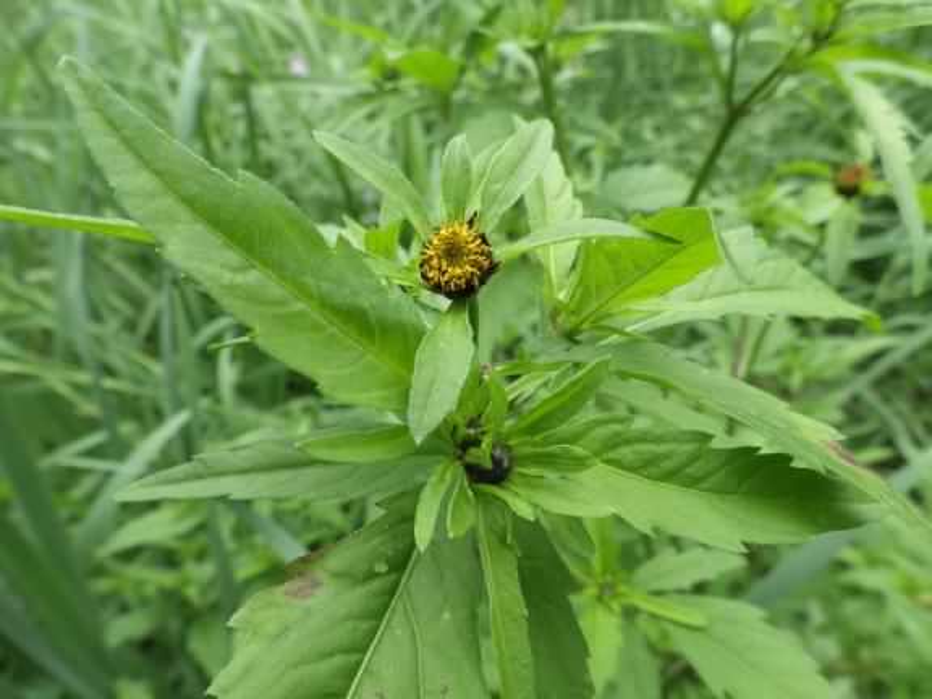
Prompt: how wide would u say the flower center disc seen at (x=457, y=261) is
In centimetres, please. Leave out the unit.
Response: 1.3

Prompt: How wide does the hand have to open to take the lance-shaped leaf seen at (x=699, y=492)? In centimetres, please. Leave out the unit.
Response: 1.8

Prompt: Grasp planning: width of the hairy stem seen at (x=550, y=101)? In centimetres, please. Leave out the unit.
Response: 0.4

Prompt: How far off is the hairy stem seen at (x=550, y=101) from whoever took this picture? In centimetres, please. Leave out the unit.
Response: 35.6

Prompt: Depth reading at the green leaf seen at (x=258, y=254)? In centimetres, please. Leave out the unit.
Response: 20.9

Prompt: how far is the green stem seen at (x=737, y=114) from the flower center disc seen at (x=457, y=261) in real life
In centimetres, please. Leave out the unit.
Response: 15.4

